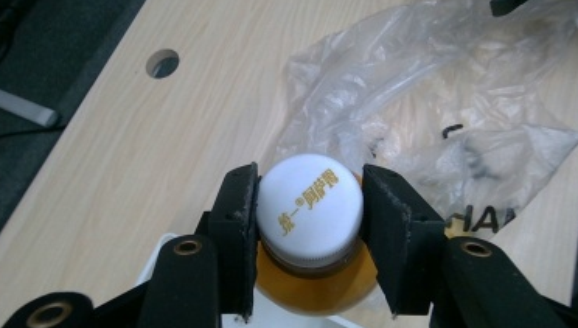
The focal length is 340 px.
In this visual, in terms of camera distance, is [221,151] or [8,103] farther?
[8,103]

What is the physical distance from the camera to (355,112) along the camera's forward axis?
327 millimetres

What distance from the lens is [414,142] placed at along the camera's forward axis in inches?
14.86

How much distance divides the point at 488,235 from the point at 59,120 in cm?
152.0

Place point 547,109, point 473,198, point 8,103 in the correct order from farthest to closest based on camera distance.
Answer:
point 8,103, point 547,109, point 473,198

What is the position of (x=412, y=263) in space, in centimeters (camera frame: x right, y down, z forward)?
(2.7, 2.2, 7.5)

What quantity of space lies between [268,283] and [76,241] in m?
0.382

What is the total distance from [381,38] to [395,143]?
12.8 centimetres

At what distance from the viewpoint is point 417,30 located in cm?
41.4

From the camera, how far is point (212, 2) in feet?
1.626

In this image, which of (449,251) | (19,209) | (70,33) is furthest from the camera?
(70,33)

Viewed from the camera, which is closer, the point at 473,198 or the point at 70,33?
the point at 473,198

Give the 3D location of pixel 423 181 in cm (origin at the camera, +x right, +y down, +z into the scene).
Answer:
(12.1, 1.6, 30.6)

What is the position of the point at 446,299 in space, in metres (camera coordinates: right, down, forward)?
(0.033, 0.028, 0.071)

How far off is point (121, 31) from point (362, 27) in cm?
138.7

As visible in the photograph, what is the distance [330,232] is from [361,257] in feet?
0.069

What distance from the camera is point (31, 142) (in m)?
1.314

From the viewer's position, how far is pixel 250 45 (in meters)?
0.458

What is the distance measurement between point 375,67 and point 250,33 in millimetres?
184

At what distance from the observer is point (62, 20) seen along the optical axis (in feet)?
4.970

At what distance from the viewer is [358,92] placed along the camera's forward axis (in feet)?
1.131

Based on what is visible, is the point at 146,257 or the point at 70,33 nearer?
the point at 146,257

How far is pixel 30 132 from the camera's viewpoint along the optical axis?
52.37 inches
